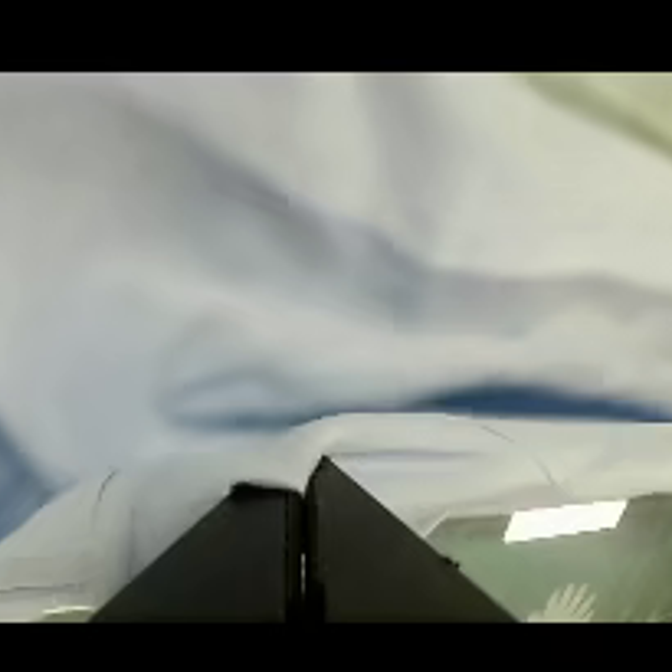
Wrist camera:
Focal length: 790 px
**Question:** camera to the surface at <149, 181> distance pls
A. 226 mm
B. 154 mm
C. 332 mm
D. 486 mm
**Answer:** A. 226 mm

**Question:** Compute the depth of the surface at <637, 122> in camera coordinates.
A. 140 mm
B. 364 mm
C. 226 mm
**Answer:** B. 364 mm

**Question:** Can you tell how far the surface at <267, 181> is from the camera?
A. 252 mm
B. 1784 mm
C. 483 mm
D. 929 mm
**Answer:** A. 252 mm

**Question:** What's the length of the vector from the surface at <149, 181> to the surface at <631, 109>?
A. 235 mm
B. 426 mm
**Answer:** A. 235 mm

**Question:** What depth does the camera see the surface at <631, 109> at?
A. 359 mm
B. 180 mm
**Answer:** A. 359 mm

